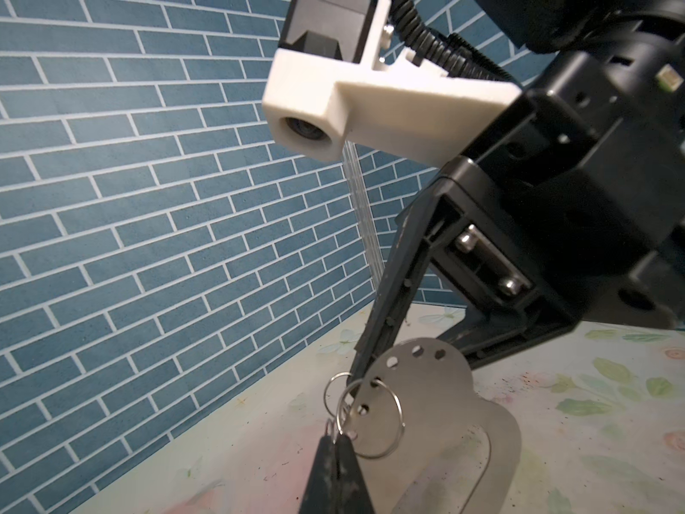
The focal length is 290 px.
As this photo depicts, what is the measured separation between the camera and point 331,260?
0.804 meters

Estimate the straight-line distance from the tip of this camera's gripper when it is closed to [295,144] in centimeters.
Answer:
11.1

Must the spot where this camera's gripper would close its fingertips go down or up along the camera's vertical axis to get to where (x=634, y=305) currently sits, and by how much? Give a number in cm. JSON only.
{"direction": "up", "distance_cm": 4.6}

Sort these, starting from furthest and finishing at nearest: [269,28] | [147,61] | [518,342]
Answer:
[269,28] > [147,61] > [518,342]

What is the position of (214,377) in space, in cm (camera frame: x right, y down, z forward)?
(-27.5, 24.2, 58.9)

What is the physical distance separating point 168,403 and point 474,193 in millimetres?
645

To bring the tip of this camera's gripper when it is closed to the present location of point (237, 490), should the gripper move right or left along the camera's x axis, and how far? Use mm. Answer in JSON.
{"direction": "left", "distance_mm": 140}

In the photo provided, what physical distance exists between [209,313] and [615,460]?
2.091 ft

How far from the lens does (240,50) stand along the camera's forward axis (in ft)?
2.162

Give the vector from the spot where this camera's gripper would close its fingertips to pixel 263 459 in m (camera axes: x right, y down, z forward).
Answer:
(-0.115, 0.225, 0.316)

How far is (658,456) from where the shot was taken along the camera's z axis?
276mm

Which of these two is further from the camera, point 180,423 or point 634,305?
point 180,423

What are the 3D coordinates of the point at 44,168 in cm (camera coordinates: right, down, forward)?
(-46.4, -12.9, 44.3)

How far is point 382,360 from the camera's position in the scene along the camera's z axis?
108 mm

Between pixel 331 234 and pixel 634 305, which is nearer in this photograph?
pixel 634 305

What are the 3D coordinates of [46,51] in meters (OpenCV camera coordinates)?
(-0.457, -0.296, 0.455)

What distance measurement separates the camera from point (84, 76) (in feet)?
1.581

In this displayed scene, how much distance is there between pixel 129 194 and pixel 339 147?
546mm

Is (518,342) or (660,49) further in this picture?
(518,342)

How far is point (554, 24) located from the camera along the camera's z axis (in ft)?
0.380

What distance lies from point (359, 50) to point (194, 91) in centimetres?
61.3

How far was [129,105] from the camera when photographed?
20.43 inches

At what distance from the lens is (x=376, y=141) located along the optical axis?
0.429 feet

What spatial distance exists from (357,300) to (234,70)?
2.023 feet

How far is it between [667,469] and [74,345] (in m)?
0.771

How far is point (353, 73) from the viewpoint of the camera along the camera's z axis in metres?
0.108

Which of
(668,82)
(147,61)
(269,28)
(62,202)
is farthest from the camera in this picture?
(269,28)
